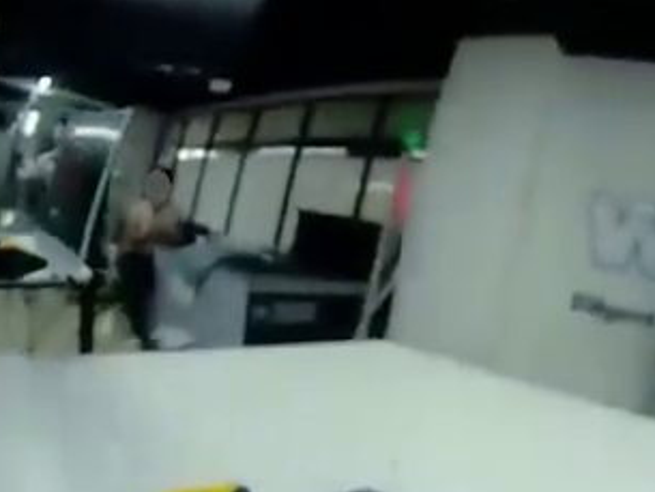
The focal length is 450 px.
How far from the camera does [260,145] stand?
5.31 m

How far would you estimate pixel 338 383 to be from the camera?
0.79 m

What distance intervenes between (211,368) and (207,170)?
18.215ft

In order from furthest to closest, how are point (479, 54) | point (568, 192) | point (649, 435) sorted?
point (479, 54)
point (568, 192)
point (649, 435)

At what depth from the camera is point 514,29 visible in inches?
107.06

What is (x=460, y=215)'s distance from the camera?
9.256 ft

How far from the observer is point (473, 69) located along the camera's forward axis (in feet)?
9.54

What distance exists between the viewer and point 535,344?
2.48 metres

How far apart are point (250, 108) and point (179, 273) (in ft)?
11.43

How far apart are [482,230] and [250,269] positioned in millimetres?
1432

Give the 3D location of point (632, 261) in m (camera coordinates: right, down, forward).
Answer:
(1.711, 0.062, 2.165)

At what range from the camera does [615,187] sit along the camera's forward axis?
2.29 m

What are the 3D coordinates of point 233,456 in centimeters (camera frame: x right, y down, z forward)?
(-12.0, 22.0, 46.2)

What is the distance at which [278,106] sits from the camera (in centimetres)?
524.0

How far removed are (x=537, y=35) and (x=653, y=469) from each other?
116.18 inches

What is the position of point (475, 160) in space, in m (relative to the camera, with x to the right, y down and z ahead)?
(0.934, -0.569, 2.811)

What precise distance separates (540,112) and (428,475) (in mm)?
2703

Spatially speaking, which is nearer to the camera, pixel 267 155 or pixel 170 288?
pixel 170 288

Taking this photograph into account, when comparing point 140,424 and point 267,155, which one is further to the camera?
point 267,155

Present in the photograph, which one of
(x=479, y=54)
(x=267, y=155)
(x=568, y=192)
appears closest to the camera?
(x=568, y=192)

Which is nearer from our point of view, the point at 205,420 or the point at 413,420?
the point at 205,420

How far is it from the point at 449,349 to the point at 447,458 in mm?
2364

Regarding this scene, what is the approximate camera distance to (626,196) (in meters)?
2.24
